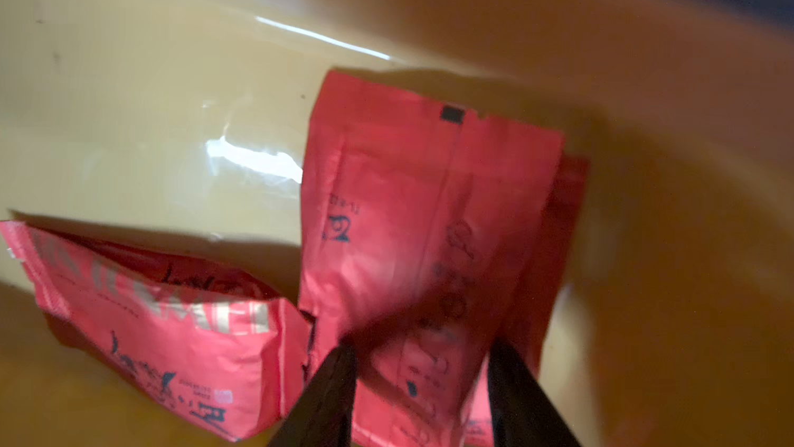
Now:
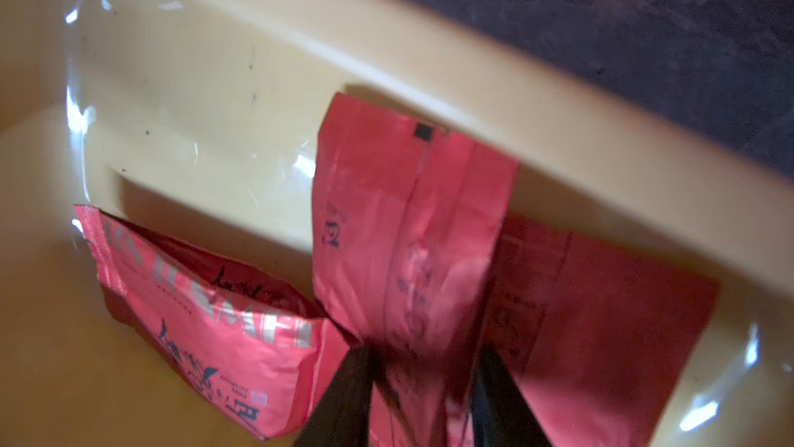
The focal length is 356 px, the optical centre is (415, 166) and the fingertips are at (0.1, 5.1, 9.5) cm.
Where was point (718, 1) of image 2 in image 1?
out of view
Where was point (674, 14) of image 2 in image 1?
out of view
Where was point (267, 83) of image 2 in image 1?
[65, 37]
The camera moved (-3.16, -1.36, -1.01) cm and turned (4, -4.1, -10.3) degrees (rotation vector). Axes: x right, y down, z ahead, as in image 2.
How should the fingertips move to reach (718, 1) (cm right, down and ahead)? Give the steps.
Match in image 1: out of view, so can't triangulate
Estimated depth: about 11.7 cm
Right of the camera: about 10.0 cm
Down from the camera: about -5.1 cm
From the fingertips = (right, down, depth) - fingertips = (10.0, -5.1, 11.7) - (0.1, 5.1, 9.5) = (9.9, -10.2, 2.2) cm
If I closed now, would that point be between the fingertips? no
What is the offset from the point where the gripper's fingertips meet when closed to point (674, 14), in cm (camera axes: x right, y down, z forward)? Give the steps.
Match in image 1: out of view, so can't triangulate
Estimated depth: about 12.1 cm
Right of the camera: about 8.8 cm
Down from the camera: about -4.8 cm
From the fingertips = (right, down, depth) - fingertips = (8.8, -4.8, 12.1) - (0.1, 5.1, 9.5) = (8.7, -9.9, 2.6) cm
If I closed now, would that point be between the fingertips? no
